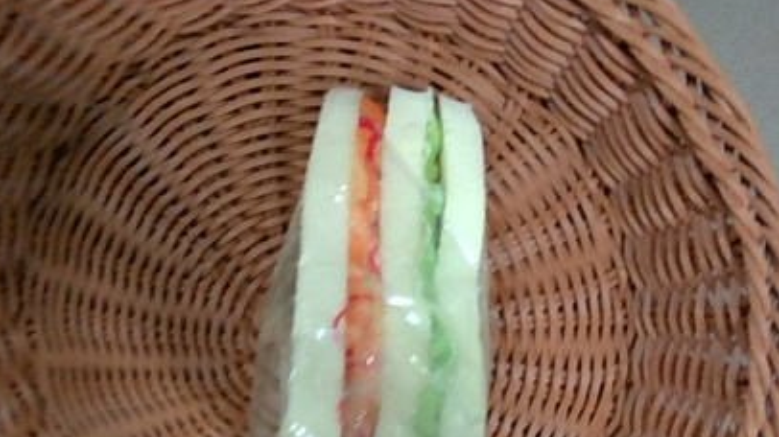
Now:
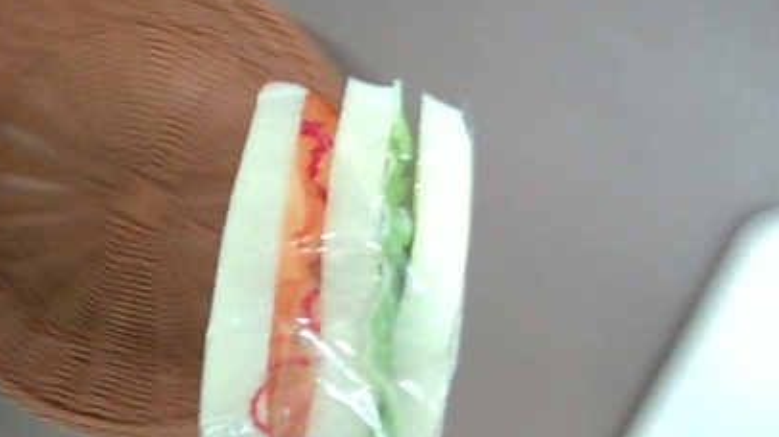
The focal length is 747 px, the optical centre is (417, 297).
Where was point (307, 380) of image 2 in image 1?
moved
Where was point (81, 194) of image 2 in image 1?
[184, 267]
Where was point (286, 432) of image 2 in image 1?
moved
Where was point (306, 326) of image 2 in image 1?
moved
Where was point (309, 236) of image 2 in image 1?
moved
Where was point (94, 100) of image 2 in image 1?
[279, 125]
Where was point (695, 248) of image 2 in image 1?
out of view
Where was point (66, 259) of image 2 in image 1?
[111, 361]
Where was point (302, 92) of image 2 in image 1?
moved
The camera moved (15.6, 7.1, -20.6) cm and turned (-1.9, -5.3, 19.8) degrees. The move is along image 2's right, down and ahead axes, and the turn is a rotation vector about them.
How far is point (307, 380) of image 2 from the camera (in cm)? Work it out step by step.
Match in image 1: it moved, so can't triangulate
Depth by eye ~ 12.2 cm
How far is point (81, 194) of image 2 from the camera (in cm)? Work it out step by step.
Match in image 1: (184, 267)
Lens distortion: small
Without the rotation = (184, 267) rotated by (1.9, 5.3, -19.8) degrees = (256, 311)
Shift in x = 256 - 81 = 175 px
Pixels from centre = 256 - 417 = -161 px
Depth = (focal length * move right - pixels from centre * move ahead) / shift = (747 * 15.6 - (-161) * (-20.6)) / 175 = (11653.2 - 3316.6) / 175 = 8336.6 / 175 = 47.6 cm
